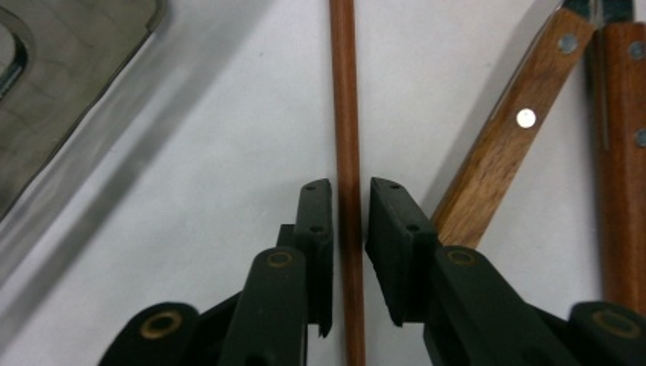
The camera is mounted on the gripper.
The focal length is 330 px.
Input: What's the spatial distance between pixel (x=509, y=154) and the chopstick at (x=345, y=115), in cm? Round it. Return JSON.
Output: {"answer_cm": 5}
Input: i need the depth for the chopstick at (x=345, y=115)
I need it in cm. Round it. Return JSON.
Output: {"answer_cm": 11}
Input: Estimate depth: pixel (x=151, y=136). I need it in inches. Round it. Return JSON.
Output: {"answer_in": 4}
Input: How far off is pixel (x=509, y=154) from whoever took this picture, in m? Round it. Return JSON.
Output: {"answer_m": 0.10}
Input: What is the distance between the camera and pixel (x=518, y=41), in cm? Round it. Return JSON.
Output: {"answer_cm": 12}
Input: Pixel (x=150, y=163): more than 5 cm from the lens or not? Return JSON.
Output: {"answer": true}
